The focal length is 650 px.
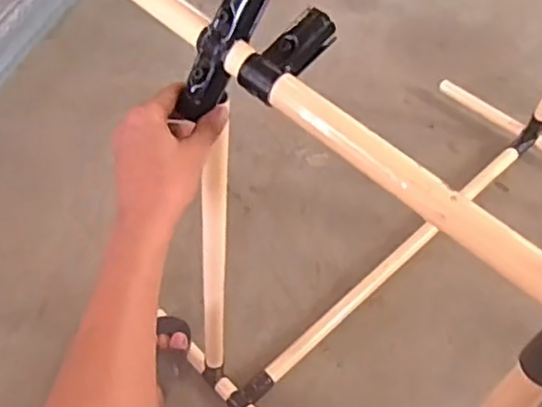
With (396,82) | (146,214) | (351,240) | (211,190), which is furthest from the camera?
(396,82)

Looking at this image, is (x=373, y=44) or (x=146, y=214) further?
(x=373, y=44)

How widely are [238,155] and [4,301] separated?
547mm

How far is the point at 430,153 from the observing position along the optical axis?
4.604ft

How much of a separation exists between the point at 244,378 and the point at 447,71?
899 millimetres

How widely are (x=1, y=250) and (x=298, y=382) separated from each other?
24.44 inches

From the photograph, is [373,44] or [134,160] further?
[373,44]

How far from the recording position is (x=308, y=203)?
4.314 feet

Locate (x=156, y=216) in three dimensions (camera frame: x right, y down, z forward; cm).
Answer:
(-8.3, 1.0, 46.0)

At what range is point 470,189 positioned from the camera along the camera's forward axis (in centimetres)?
136.9

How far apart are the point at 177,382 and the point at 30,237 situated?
447 mm

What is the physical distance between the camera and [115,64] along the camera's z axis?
157.1 cm

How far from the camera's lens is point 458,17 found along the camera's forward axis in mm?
1713

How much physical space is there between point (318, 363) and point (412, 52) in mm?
861

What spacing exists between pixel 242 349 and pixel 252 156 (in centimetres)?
40.8

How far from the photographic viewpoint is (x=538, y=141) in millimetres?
1419

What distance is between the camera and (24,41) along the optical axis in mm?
1504

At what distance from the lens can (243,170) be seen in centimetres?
134.4

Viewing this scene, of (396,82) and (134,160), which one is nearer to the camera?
(134,160)

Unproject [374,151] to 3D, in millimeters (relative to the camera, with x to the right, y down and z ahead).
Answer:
(71, -37, 471)

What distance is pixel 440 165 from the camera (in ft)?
4.560

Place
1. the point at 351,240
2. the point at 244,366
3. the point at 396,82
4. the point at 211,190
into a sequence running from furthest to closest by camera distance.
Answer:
1. the point at 396,82
2. the point at 351,240
3. the point at 244,366
4. the point at 211,190

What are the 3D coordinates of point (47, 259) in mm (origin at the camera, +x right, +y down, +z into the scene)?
(-435, 108, 1218)
